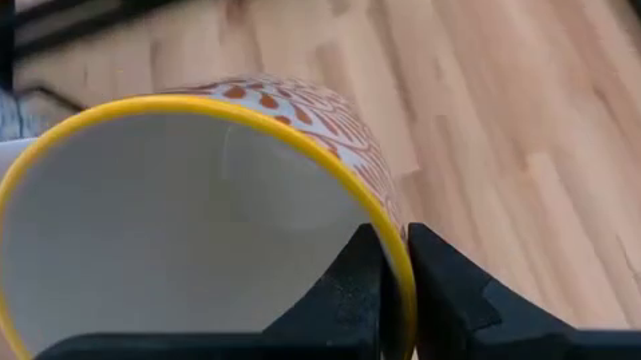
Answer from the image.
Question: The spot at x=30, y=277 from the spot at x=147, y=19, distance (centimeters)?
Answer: 57.9

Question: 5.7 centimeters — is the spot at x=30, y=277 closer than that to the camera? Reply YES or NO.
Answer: NO.

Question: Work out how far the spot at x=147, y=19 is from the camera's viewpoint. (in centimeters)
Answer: 60.3

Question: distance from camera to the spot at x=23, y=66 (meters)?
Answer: 0.642

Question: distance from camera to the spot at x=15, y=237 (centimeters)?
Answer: 9.8

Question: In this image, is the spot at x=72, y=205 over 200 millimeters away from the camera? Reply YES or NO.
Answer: NO.

